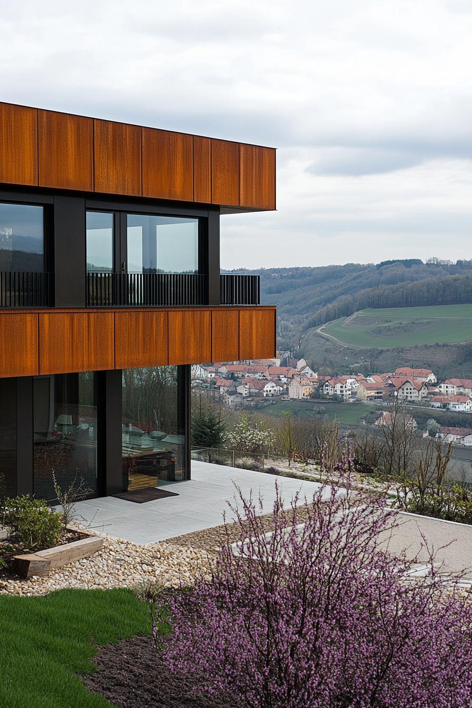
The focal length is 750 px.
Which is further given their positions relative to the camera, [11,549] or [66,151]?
[66,151]

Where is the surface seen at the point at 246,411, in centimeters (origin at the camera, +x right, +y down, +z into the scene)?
(51, 287, 3716)

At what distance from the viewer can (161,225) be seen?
14508 millimetres

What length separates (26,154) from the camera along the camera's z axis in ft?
38.2

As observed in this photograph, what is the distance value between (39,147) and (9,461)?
513 cm

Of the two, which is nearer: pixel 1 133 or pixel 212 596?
pixel 212 596

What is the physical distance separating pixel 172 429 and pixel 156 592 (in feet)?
23.6

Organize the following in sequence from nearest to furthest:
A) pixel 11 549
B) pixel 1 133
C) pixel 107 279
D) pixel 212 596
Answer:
pixel 212 596, pixel 11 549, pixel 1 133, pixel 107 279

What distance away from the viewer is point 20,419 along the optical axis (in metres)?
12.5

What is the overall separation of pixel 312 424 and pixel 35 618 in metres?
20.3

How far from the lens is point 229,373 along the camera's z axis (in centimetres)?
4288

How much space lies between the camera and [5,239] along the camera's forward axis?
39.9ft

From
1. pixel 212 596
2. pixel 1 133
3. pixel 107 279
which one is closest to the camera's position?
pixel 212 596

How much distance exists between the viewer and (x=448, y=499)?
13.3m

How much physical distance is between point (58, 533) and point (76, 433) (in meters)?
4.01

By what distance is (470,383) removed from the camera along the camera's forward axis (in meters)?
40.3

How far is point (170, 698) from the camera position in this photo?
18.1 ft

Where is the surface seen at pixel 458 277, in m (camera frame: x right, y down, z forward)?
(15.02, -5.17, 50.44)

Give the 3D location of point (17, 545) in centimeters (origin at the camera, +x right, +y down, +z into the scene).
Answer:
(-280, 245, 955)

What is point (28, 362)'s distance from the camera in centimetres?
1151

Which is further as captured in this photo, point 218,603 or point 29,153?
point 29,153

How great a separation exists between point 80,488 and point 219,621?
9.43 metres

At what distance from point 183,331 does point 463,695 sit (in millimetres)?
10147
